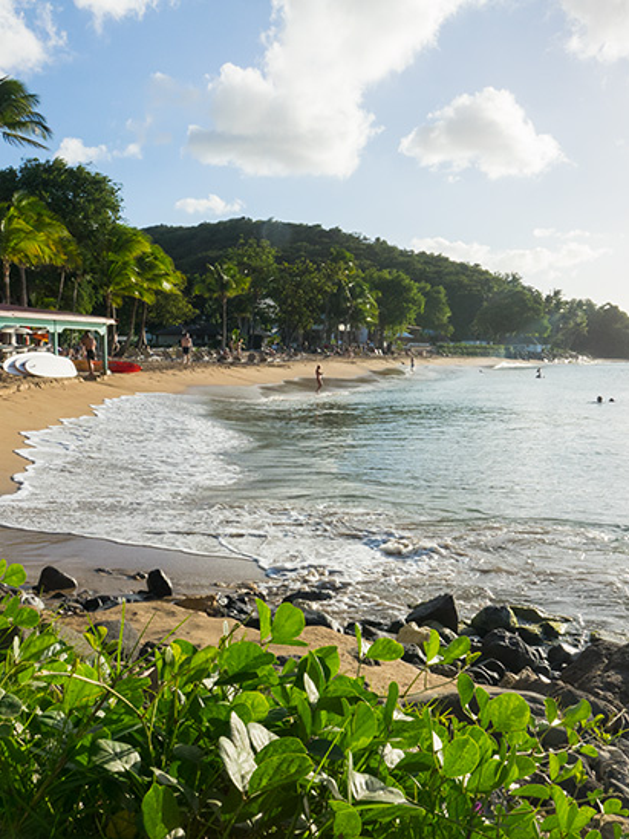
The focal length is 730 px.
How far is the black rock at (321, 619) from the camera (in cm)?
582.8
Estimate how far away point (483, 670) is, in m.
5.012
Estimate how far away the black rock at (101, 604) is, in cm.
603.1
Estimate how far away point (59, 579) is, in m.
6.631
